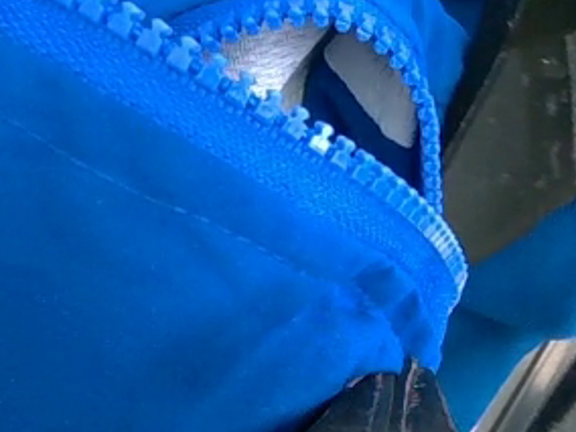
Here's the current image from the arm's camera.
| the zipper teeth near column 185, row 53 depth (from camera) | 5 inches |
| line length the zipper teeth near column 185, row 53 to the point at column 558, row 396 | 4 inches |
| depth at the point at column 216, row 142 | 5 inches |
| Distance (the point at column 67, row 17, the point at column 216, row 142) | 1 inch |
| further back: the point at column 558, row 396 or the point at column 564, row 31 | the point at column 564, row 31 |
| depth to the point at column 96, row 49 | 5 inches |
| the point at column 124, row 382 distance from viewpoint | 5 inches |
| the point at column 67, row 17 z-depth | 5 inches |
